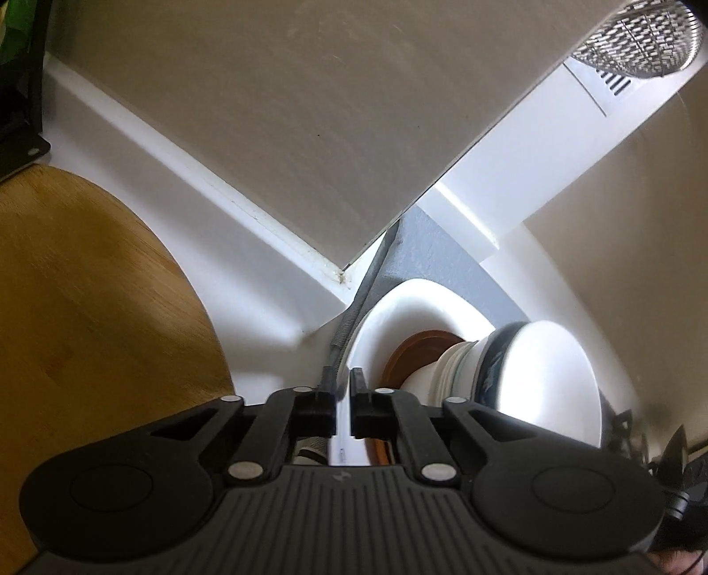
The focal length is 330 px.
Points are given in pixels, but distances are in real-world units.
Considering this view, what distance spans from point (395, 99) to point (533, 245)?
49.3cm

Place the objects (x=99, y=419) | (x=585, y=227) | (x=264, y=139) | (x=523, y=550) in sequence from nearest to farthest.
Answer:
(x=523, y=550) < (x=99, y=419) < (x=264, y=139) < (x=585, y=227)

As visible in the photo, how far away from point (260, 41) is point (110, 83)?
0.451 ft

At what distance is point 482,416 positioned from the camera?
8.4cm

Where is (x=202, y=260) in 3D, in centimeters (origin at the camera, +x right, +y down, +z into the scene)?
(-9.7, -2.5, 20.6)

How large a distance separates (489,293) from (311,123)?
332 millimetres

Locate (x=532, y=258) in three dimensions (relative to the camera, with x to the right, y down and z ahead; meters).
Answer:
(0.332, -0.069, 0.520)

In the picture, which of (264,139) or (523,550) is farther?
(264,139)

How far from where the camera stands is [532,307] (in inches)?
19.40

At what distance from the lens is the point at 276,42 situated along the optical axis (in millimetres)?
116

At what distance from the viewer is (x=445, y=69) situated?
0.103 metres

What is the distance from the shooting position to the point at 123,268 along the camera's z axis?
0.528 feet

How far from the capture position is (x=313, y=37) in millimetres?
110

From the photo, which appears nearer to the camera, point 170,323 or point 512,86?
point 512,86

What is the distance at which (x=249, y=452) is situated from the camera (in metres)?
0.066

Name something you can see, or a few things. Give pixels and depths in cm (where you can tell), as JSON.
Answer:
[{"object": "brown dish", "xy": [417, 349], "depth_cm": 20.1}, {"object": "blue-banded bowl", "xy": [530, 366]}, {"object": "round wooden board", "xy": [88, 310], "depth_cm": 13.8}, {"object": "metal mesh strainer", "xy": [636, 40]}]

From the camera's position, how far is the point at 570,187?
0.421 m

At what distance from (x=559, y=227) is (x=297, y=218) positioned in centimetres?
49.9
